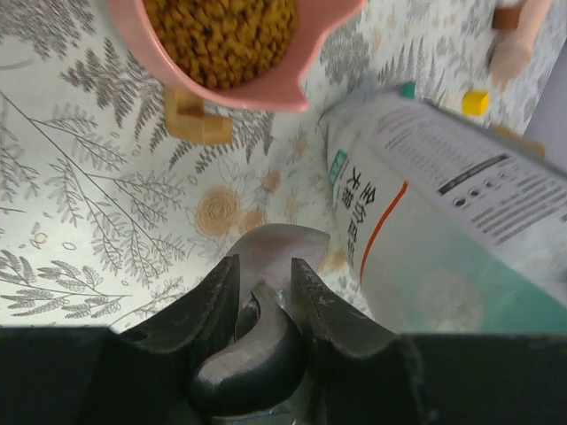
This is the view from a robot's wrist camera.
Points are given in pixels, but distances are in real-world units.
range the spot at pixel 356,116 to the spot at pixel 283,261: 0.196 m
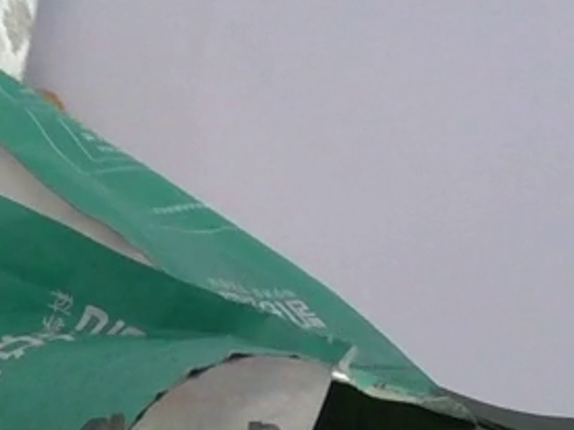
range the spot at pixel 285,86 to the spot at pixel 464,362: 0.320 m
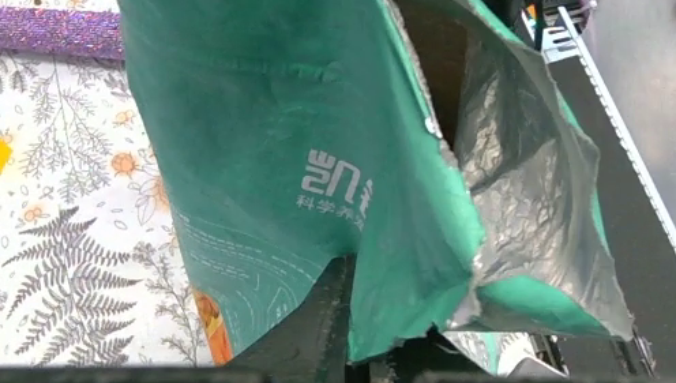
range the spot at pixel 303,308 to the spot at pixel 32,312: 0.420 m
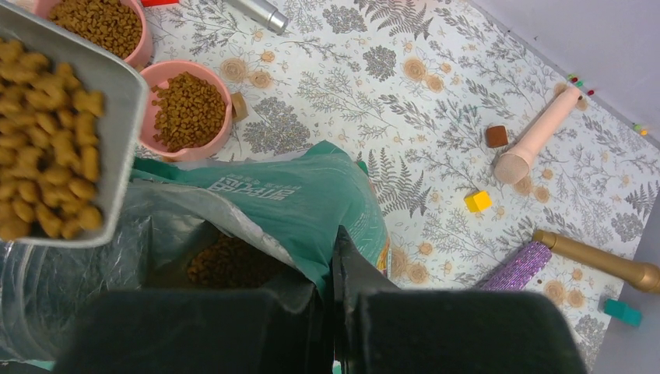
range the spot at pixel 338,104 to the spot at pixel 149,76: 0.260 m
